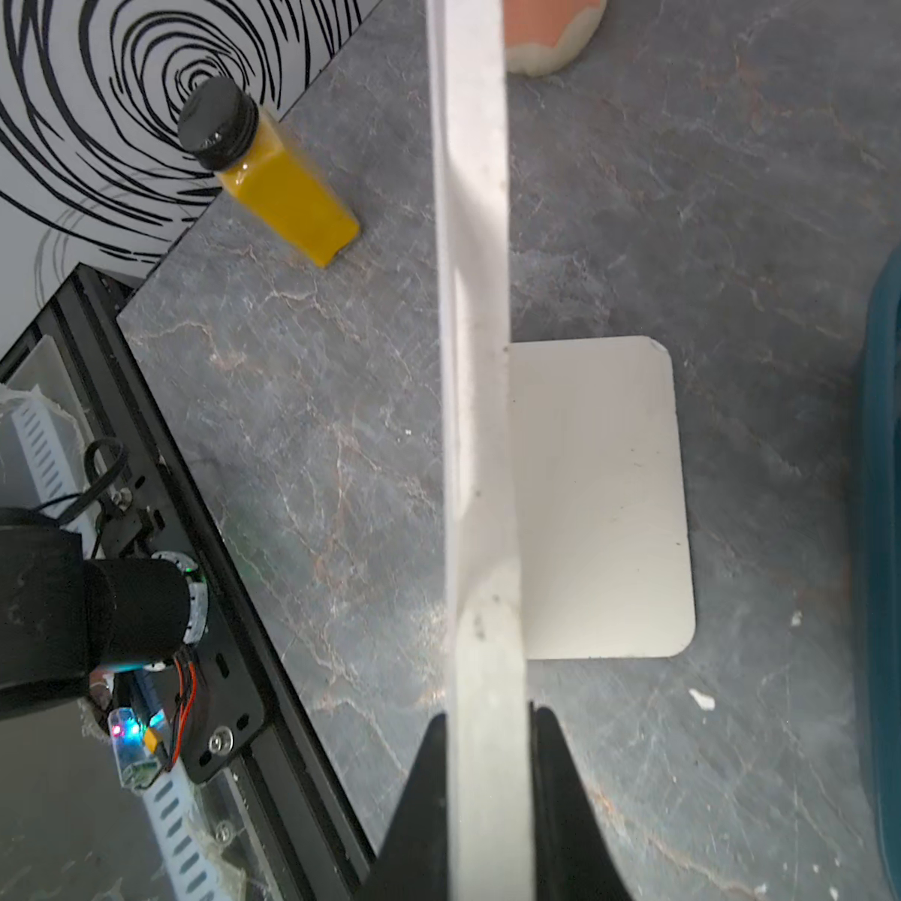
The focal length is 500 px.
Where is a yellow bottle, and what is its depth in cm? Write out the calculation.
Position in the image: (230, 136)
Edges: (239, 200), (291, 146)
Apparent size = sqrt((291 - 239)^2 + (200 - 146)^2) = 75 px
Actual size ≈ 4.1 cm
Distance = focal length * actual size / apparent size = 500 * 4.1 / 75 = 27.3 cm
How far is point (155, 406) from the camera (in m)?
0.39
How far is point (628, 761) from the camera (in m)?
0.24
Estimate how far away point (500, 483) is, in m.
0.07
